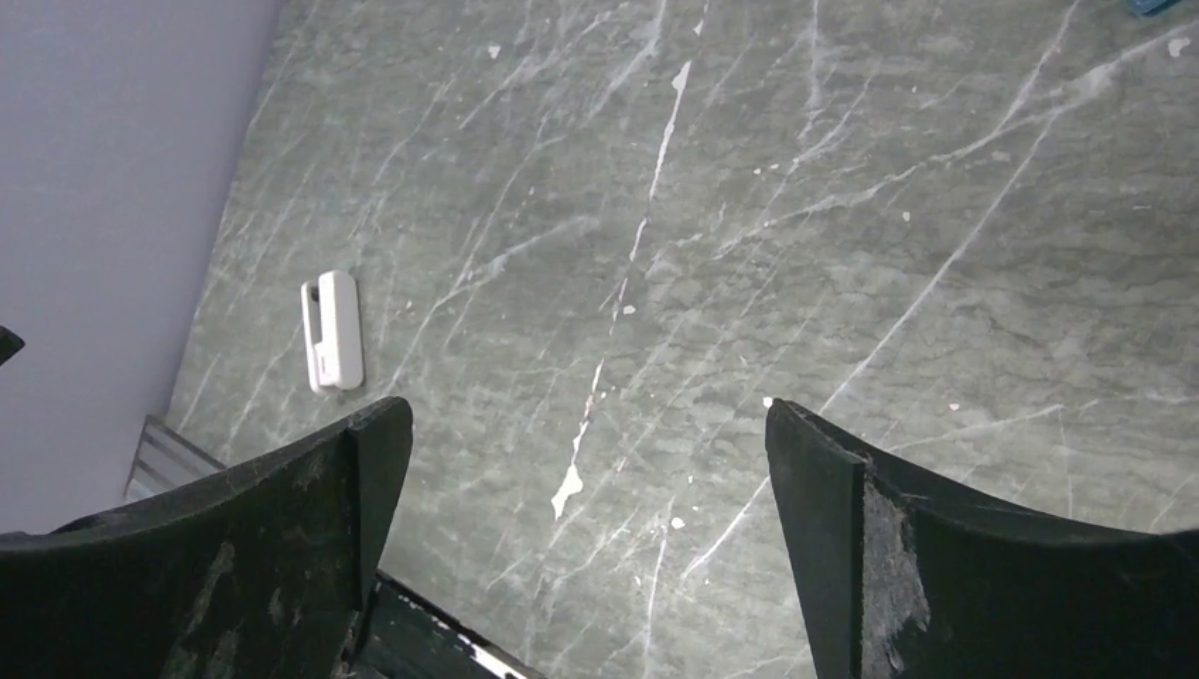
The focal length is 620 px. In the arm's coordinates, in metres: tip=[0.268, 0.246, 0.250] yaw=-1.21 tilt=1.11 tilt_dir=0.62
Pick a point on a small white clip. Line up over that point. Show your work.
Small white clip: at (332, 330)
Going straight down, the gripper lands at: (793, 433)
Offset right in the picture ≈ -0.367 m
Offset up in the picture ≈ 0.088 m
Picture right, in the arm's axes = (cos(yaw), sin(yaw)) = (cos(-1.21), sin(-1.21)) = (0.353, -0.936)
Picture up, in the arm's axes = (-sin(yaw), cos(yaw)) = (0.936, 0.353)
Move = offset right * picture right + offset up * picture up = -0.367 * (0.353, -0.936) + 0.088 * (0.936, 0.353) = (-0.047, 0.375) m
New position = tip + move = (0.268, 0.246) + (-0.047, 0.375) = (0.221, 0.621) m
Length of the move = sqrt((-0.047)^2 + 0.375^2) = 0.378 m
Already lined up (within 0.02 m)? 0.378 >= 0.02, so no
